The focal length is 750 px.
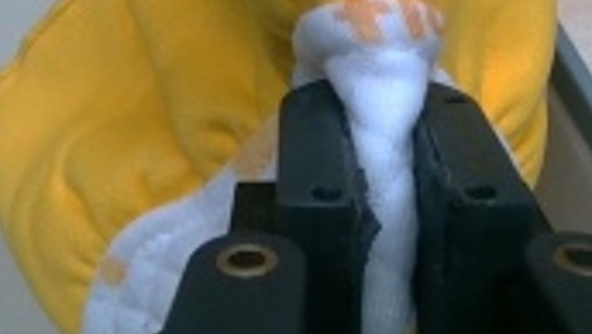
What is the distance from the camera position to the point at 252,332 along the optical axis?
0.064 meters

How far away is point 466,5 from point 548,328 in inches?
3.05

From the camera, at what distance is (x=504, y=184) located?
3.16 inches

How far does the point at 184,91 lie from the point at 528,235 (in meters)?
0.084

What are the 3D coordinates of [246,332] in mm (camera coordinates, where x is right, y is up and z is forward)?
(-4, -14, 64)

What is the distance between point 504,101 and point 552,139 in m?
0.058

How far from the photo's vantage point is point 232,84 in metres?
0.139

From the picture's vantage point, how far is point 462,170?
0.271 feet

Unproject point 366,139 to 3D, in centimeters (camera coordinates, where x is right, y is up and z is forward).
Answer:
(0.9, 0.4, 9.4)

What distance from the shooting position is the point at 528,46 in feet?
0.477

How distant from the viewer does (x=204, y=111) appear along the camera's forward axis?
0.143 metres

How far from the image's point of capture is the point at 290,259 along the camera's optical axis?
74 mm

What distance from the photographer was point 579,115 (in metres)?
0.181

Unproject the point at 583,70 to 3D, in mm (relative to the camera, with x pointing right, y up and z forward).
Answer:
(69, 23, 178)

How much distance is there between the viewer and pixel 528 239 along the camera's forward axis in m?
0.078
